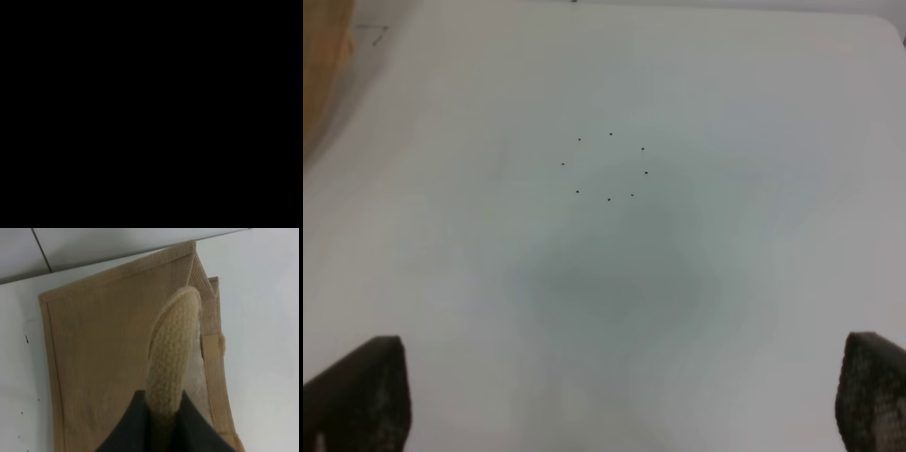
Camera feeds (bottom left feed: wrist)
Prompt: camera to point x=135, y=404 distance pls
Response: Roughly 10.5 cm.

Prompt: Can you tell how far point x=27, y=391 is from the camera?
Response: Roughly 36.1 cm from the viewpoint.

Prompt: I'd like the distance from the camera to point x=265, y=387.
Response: I'd say 36.8 cm.

